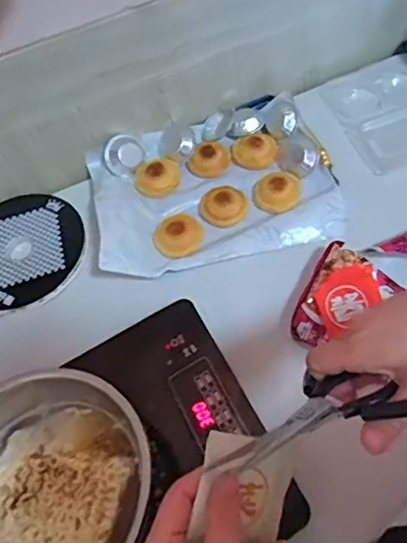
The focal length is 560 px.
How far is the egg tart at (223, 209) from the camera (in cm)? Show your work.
Opposite edges: (199, 207), (248, 207)
Physical size ≈ 7.1 cm
Size in the image = 248 − 199 = 49 px
Distance from the camera = focal length × physical size ÷ size in the image = 560 × 7.1 ÷ 49 = 81.1 cm
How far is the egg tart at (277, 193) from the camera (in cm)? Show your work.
Opposite edges: (252, 193), (302, 193)
Physical size ≈ 7.1 cm
Size in the image = 302 − 252 = 50 px
Distance from the camera = focal length × physical size ÷ size in the image = 560 × 7.1 ÷ 50 = 79.5 cm
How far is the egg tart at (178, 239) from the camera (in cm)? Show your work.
Opposite edges: (153, 235), (204, 235)
Physical size ≈ 7.1 cm
Size in the image = 204 − 153 = 51 px
Distance from the camera = focal length × physical size ÷ size in the image = 560 × 7.1 ÷ 51 = 78.0 cm
